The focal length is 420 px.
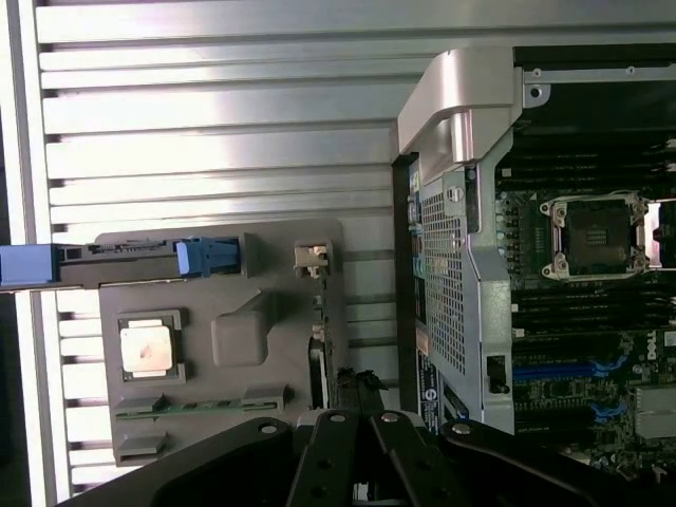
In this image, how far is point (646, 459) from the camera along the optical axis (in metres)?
0.375

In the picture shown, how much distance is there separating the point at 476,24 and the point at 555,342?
0.966 feet

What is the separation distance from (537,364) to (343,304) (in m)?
0.180

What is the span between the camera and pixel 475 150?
214 millimetres

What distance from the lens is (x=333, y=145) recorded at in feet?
1.234

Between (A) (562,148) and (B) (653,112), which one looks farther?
(A) (562,148)

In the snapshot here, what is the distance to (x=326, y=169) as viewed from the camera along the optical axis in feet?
1.238

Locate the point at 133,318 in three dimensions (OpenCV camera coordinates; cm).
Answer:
(-17.5, 5.2, 35.7)

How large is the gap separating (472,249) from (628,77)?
0.119m

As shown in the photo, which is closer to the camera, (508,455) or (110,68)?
(508,455)

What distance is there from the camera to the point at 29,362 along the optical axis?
1.221ft

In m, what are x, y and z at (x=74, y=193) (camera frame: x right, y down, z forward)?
(-0.237, -0.058, 0.372)

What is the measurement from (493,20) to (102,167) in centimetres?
37.8

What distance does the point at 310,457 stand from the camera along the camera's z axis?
86mm

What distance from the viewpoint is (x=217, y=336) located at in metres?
0.233

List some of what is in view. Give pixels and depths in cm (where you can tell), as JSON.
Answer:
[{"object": "gpu", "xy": [317, 364], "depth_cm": 30.1}, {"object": "holder", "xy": [228, 237]}]

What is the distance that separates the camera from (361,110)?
37.5cm

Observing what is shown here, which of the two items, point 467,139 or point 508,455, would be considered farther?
point 467,139
